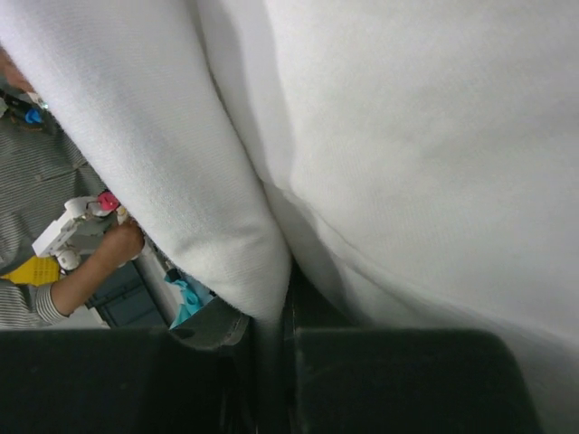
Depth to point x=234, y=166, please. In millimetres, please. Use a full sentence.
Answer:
From the lens, point x=234, y=166 is about 99 mm away.
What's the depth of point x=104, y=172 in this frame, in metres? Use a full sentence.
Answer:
The distance from the camera to point x=104, y=172 is 0.090 m.
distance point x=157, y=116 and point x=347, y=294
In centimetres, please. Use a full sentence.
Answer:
Taking depth into account, point x=157, y=116 and point x=347, y=294 are 7.0 cm apart.
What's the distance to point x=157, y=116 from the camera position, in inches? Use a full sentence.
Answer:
The distance from the camera to point x=157, y=116 is 3.3 in.
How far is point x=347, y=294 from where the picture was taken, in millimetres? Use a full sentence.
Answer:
Point x=347, y=294 is at a depth of 104 mm.
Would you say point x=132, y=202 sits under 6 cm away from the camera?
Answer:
Nope.
